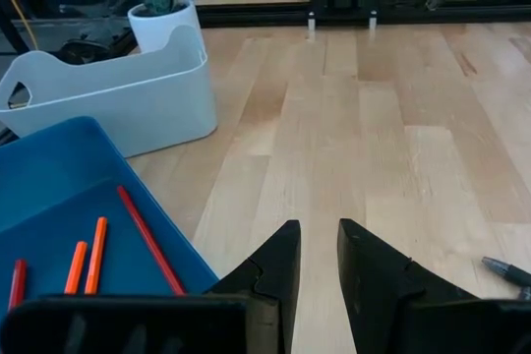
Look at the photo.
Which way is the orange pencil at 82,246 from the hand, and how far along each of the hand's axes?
left 17.5cm, down 7.8cm, forward 11.8cm

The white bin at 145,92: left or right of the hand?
left

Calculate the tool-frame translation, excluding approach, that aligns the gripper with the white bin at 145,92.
left 14.6cm, up 3.1cm

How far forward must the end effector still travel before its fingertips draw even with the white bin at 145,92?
~20.6cm

